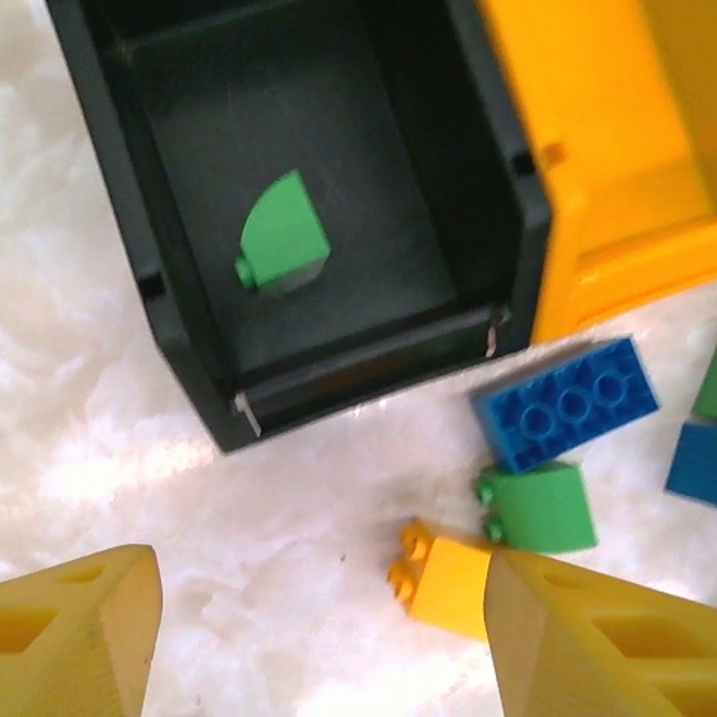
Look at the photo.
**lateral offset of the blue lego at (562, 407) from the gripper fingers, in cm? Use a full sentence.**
Centering the tool tip on the blue lego at (562, 407) calls for a sideways translation of 9.5cm right.

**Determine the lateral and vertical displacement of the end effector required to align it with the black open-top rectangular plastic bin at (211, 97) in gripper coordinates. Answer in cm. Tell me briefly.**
It's 4.7cm left and 6.4cm up in the gripper's frame.

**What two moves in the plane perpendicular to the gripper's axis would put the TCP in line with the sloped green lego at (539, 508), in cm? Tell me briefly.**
Move the gripper 8.3cm right and 7.6cm down.

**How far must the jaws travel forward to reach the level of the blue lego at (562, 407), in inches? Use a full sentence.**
Looking down the gripper's axis, the fingertips are behind the blue lego at (562, 407) by 5.2in.

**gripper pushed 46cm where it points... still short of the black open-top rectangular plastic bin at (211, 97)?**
no

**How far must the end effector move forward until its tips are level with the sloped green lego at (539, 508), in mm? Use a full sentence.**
In the pointing direction, the distance still to close between the jaws and the sloped green lego at (539, 508) is 108mm.

